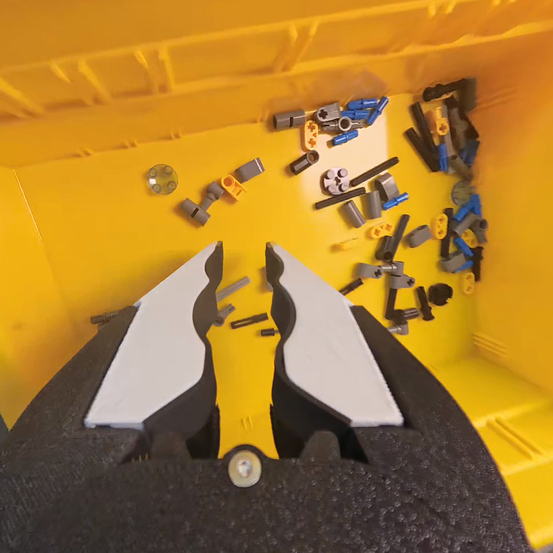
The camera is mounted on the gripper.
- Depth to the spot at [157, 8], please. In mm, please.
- Looking through the camera, the spot at [157, 8] is about 69 mm away.
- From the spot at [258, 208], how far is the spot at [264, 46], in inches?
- distance from the spot at [258, 208] to the spot at [264, 46] is roughly 3.3 in
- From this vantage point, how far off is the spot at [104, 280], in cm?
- From the lens, the spot at [104, 280] is about 16.0 cm away.
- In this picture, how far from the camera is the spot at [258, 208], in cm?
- The estimated depth of the spot at [258, 208] from the camera is 17.2 cm.
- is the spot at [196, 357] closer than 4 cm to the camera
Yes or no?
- no
